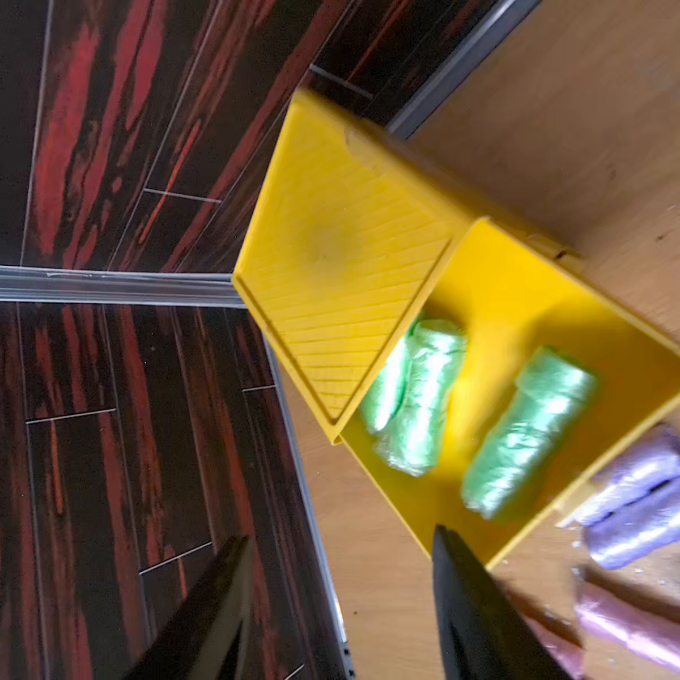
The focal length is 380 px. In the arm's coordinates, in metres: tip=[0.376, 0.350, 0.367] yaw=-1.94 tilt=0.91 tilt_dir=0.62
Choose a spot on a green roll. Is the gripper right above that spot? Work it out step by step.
Green roll: at (554, 383)
Spot straight below the gripper: (568, 429)
Offset right in the picture: about -0.005 m
Offset up in the picture: about 0.024 m
Picture right, in the arm's axes = (cos(yaw), sin(yaw)) = (cos(-1.94), sin(-1.94)) = (-0.361, -0.933)
Picture up, in the arm's axes = (-sin(yaw), cos(yaw)) = (0.933, -0.361)
Move = offset right * picture right + offset up * picture up = -0.005 * (-0.361, -0.933) + 0.024 * (0.933, -0.361) = (0.024, -0.004) m
Goal = tip + move = (0.376, 0.350) + (0.024, -0.004) = (0.400, 0.346) m
Distance to move = sqrt(0.024^2 + (-0.004)^2) = 0.024 m
Lined up (within 0.02 m)? 0.024 >= 0.02, so no
